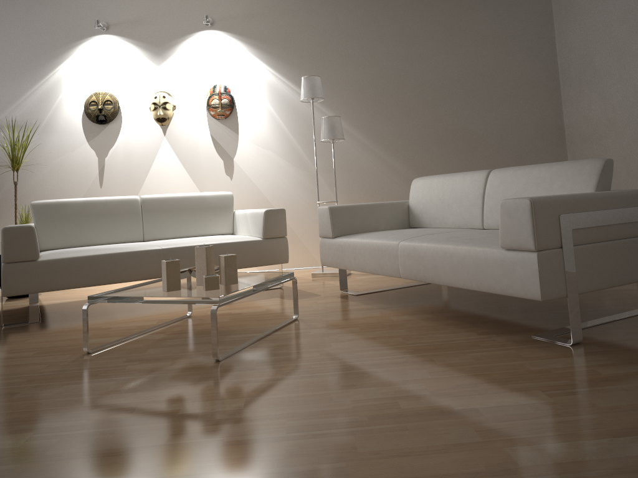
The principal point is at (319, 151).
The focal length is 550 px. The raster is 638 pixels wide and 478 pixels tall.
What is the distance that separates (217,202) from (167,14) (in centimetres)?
199

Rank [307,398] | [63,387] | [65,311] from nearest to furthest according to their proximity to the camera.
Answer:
[307,398], [63,387], [65,311]

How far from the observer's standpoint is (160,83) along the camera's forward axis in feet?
16.7

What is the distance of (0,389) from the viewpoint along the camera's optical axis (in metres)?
1.99

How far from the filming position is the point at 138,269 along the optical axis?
3.39 metres

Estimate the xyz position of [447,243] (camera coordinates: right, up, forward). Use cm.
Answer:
(60, -43, 255)

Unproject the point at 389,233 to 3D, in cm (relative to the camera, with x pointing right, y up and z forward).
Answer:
(41, -48, 319)

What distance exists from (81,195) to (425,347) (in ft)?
12.5

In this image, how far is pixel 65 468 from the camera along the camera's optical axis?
1.34 meters

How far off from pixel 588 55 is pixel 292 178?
285 cm

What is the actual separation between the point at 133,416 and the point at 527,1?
16.7 feet

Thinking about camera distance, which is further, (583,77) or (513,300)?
(583,77)

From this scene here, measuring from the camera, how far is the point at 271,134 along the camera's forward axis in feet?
16.8

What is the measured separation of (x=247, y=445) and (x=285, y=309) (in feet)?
5.78

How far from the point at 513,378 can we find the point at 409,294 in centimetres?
162

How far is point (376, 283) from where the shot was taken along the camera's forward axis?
391cm

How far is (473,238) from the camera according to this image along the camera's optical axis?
2565mm

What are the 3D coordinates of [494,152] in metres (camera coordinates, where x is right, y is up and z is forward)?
(1.67, -0.01, 5.21)

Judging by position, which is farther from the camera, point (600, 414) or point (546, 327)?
point (546, 327)

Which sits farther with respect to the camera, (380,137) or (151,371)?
(380,137)

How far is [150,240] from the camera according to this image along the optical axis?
13.2ft

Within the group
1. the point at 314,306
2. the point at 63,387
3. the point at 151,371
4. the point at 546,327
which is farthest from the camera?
the point at 314,306

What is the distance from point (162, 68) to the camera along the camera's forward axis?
5.12 metres
